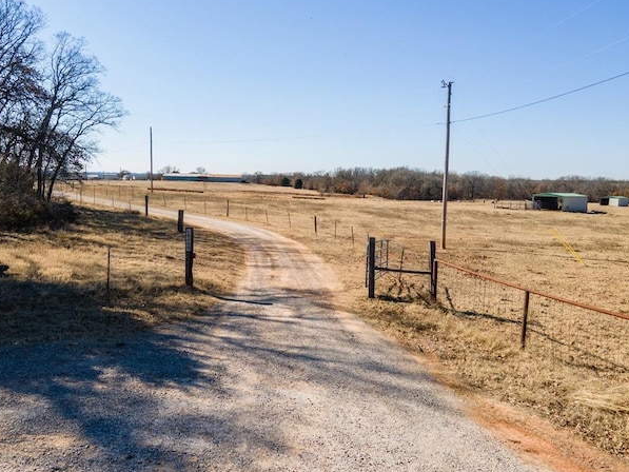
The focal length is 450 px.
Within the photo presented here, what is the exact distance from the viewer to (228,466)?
4725 millimetres

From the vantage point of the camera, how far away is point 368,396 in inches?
260

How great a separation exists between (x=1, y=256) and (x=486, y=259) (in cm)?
2211

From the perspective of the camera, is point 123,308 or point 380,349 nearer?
point 380,349

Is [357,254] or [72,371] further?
[357,254]

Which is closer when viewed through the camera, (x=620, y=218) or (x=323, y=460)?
(x=323, y=460)

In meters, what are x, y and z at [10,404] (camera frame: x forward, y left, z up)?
(5.85, 3.92, -2.16)

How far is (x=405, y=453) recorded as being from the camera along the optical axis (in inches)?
201

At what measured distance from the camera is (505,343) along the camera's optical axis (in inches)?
368

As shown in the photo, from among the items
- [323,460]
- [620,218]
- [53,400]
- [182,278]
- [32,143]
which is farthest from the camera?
[620,218]

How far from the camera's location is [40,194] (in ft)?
92.4

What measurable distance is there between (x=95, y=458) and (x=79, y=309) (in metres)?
6.25

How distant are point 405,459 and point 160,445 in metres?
2.74

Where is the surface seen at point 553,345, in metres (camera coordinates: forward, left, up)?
(10.22, -5.50, -2.51)

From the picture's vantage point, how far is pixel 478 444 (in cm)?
540

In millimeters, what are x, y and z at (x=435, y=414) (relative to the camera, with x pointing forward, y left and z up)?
(6135, -1662, -2448)

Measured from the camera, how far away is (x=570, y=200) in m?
75.1

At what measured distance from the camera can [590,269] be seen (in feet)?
75.4

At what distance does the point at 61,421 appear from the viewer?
5.46 meters

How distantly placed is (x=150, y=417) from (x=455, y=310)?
8989 millimetres

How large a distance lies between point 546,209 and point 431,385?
8215 cm

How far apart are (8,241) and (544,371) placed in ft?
66.9

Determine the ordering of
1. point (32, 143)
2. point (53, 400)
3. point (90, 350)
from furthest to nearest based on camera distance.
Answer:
point (32, 143) → point (90, 350) → point (53, 400)
